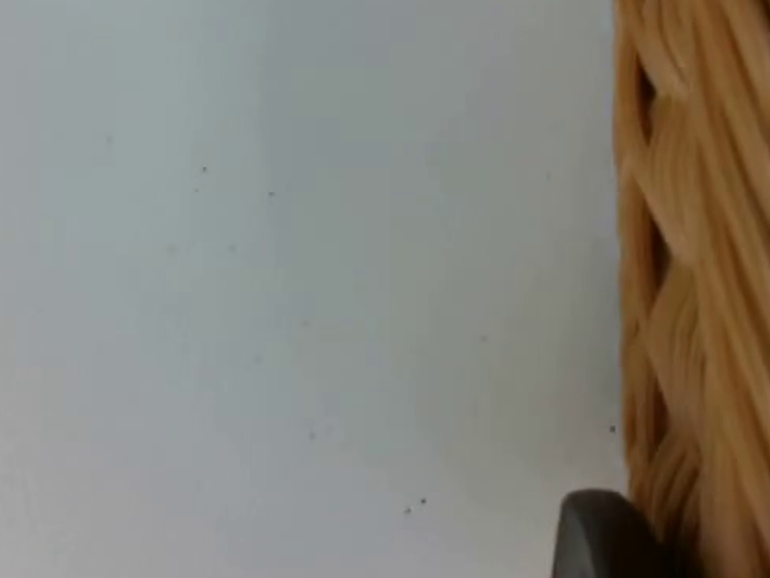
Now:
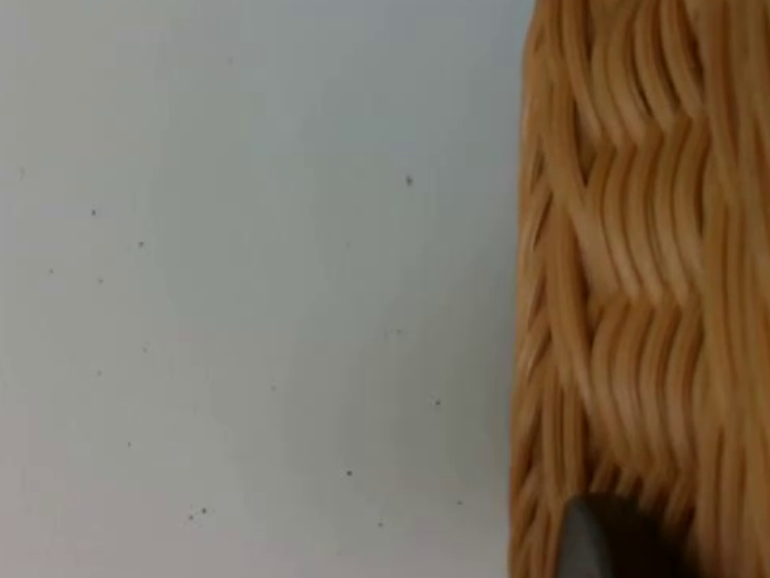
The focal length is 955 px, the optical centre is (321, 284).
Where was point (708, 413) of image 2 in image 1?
moved
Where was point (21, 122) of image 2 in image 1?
[105, 63]
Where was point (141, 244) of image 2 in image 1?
[283, 181]
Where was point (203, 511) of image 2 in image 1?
[432, 507]
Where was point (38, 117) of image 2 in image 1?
[125, 51]
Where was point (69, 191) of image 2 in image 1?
[180, 134]
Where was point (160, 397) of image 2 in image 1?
[345, 372]
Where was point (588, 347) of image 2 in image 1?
moved
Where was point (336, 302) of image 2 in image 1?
[566, 201]
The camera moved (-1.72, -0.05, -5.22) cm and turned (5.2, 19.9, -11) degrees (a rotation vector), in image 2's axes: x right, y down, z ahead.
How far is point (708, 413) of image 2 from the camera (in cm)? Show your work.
In image 1: it moved, so can't triangulate
Estimated depth ~ 8.9 cm
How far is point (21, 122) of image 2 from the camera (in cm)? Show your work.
In image 1: (105, 63)
Lens distortion: small
Without the rotation = (105, 63) rotated by (-5.2, -19.9, 11) degrees = (-232, 52)
Disparity in x = -232 - 21 = -253 px
Pixels from centre = -232 - 321 = -553 px
Depth = (focal length * move right - pixels from centre * move ahead) / disparity = (955 * (-1.72) - (-553) * (-5.22)) / (-253) = (-1642.6 - 2886.66) / (-253) = -4529.26 / (-253) = 17.9 cm
